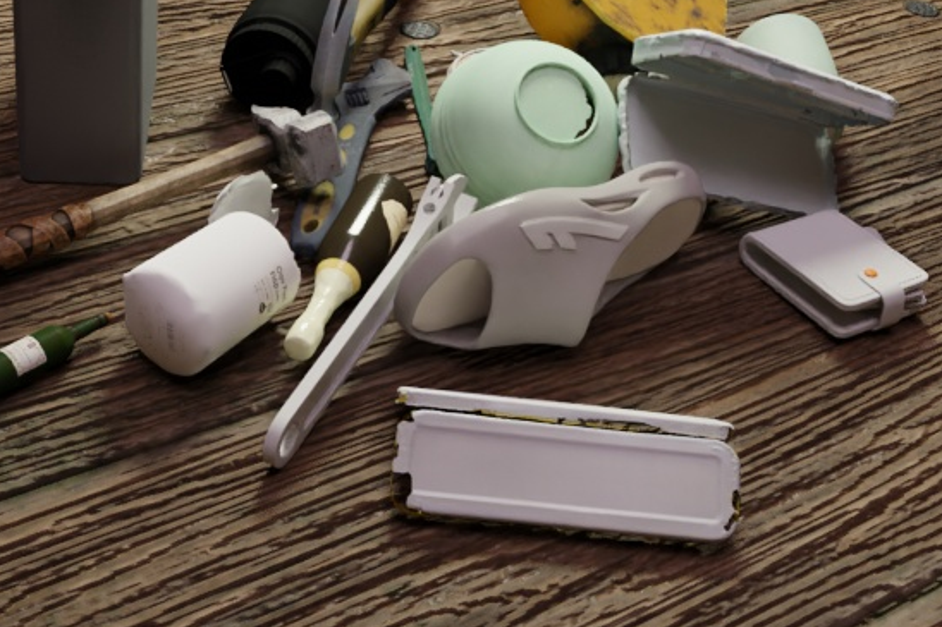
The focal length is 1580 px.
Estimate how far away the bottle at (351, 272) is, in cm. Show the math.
Edge pixels: (398, 179), (287, 356)
Real span ~ 14.3 cm
Span in pixels = sqrt((398 - 287)**2 + (356 - 179)**2) = 209 px
Depth = focal length * real span / span in pixels = 1580 * 14.3 / 209 = 108.1 cm
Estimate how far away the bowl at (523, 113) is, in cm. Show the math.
Edge pixels: (427, 122), (619, 122)
Real span ~ 14.3 cm
Span in pixels = 619 - 427 = 192 px
Depth = focal length * real span / span in pixels = 1580 * 14.3 / 192 = 117.7 cm
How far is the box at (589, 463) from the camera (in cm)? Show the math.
Edge pixels: (396, 448), (738, 485)
Real span ~ 20.8 cm
Span in pixels = sqrt((738 - 396)**2 + (485 - 448)**2) = 344 px
Depth = focal length * real span / span in pixels = 1580 * 20.8 / 344 = 95.5 cm
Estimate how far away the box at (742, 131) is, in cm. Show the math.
Edge pixels: (632, 63), (895, 116)
Real span ~ 20.3 cm
Span in pixels = sqrt((895 - 632)**2 + (116 - 63)**2) = 268 px
Depth = focal length * real span / span in pixels = 1580 * 20.3 / 268 = 119.7 cm
